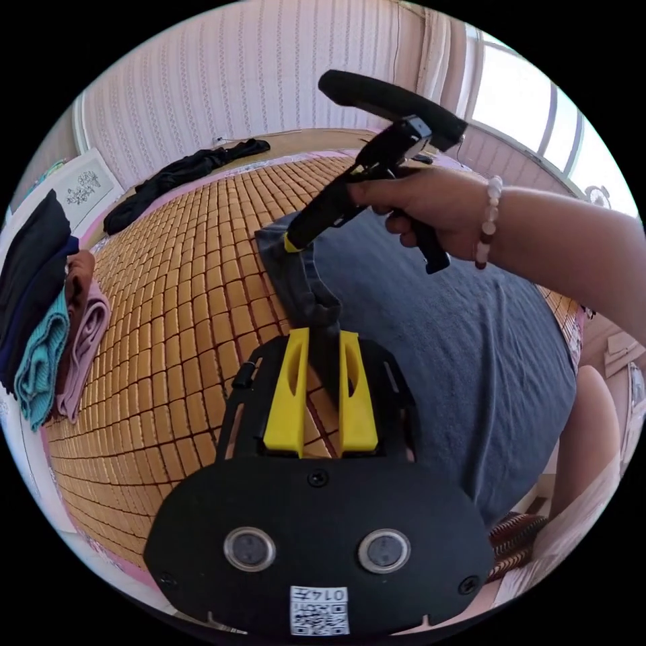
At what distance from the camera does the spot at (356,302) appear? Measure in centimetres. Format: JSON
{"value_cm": 22.3}
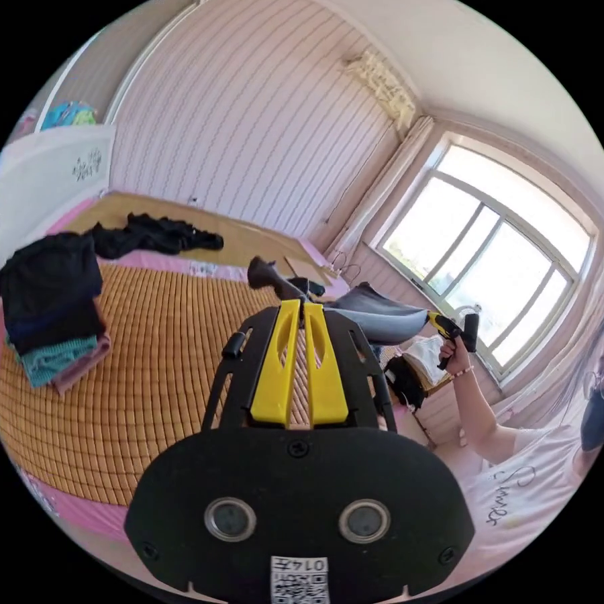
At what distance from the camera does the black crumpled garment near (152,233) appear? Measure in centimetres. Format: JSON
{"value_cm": 79.5}
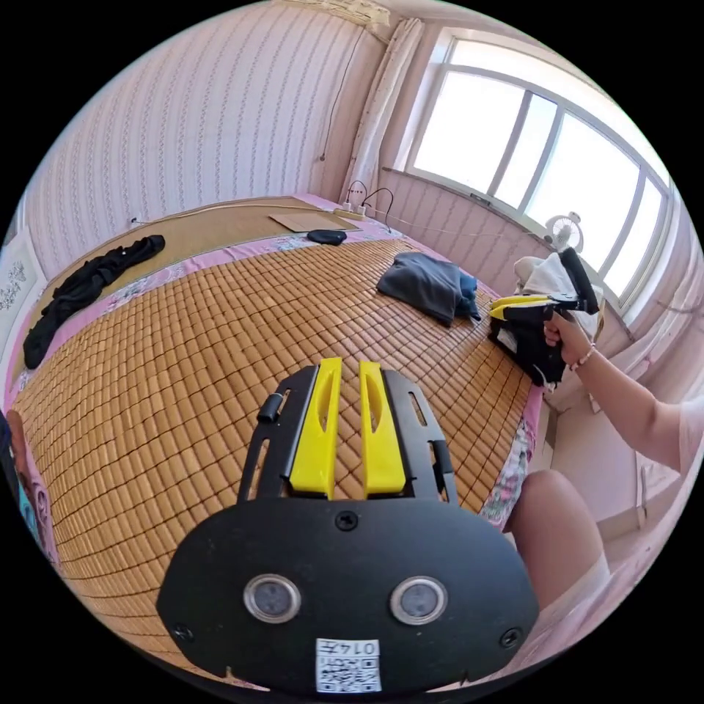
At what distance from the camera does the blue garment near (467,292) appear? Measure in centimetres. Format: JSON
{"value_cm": 61.4}
